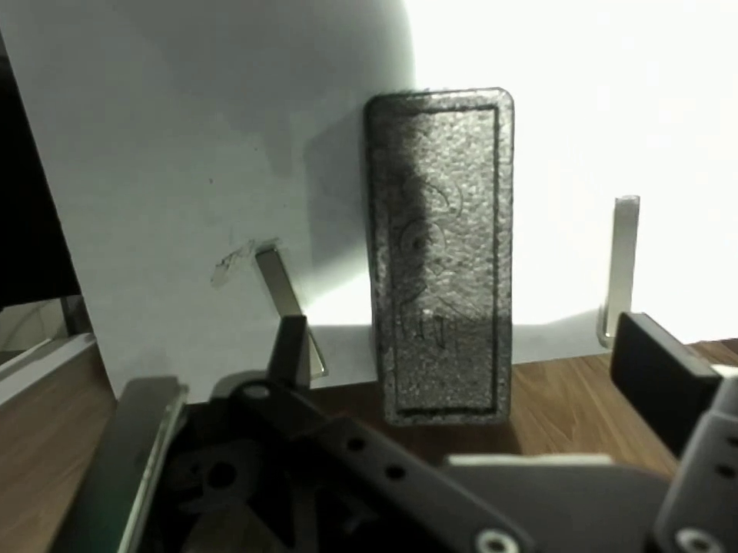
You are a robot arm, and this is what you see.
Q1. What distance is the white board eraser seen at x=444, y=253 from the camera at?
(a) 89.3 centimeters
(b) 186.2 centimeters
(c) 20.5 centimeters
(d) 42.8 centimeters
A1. c

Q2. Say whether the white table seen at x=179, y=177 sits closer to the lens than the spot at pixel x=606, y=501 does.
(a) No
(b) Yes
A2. a

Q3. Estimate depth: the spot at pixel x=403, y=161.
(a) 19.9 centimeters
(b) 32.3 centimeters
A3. a

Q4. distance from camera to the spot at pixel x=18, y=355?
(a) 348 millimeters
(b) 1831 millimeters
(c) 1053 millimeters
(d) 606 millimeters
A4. c

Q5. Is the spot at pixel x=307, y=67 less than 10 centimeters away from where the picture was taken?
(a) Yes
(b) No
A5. b

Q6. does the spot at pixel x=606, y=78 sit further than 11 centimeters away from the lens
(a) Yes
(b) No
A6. a

